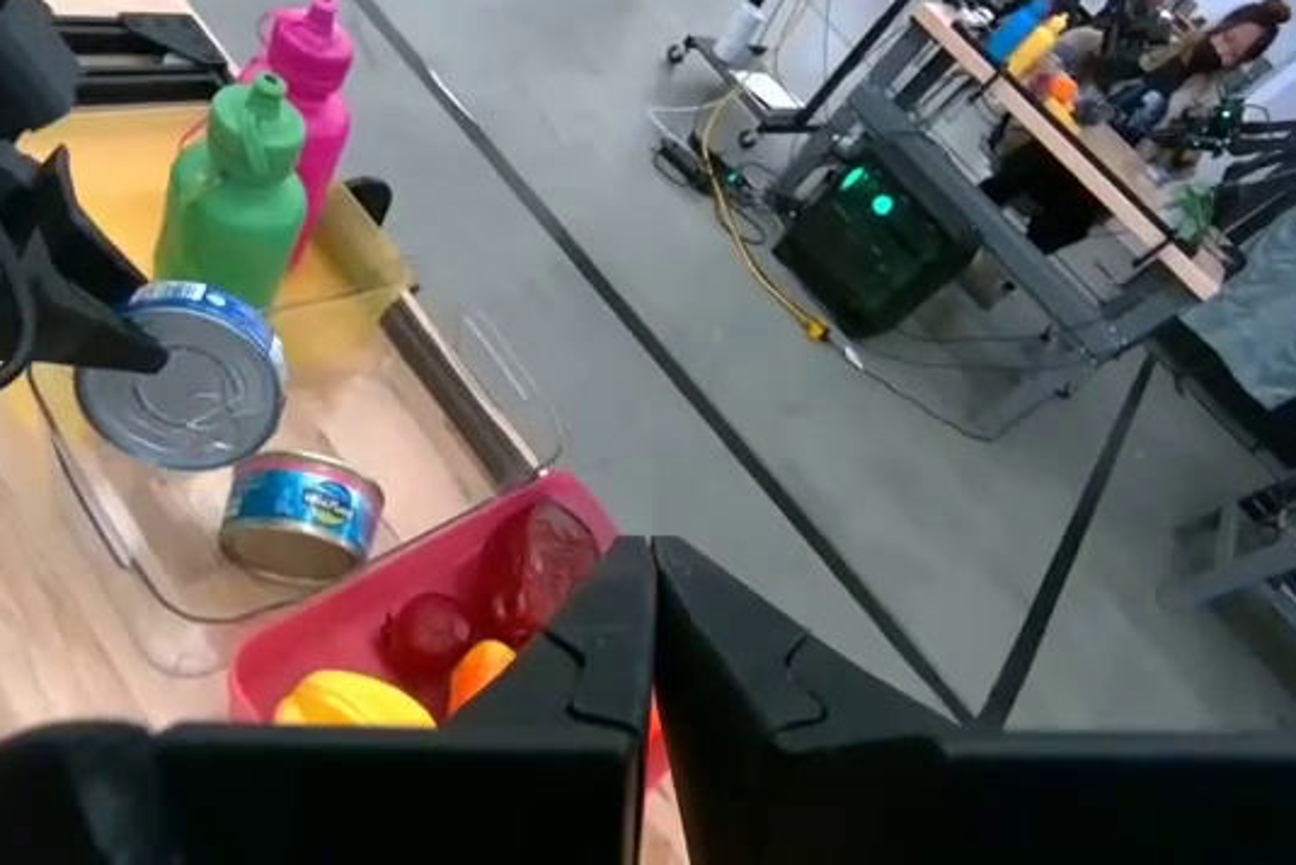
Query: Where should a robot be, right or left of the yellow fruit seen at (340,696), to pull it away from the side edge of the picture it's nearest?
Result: right
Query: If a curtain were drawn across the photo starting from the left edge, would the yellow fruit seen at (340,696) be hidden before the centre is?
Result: yes
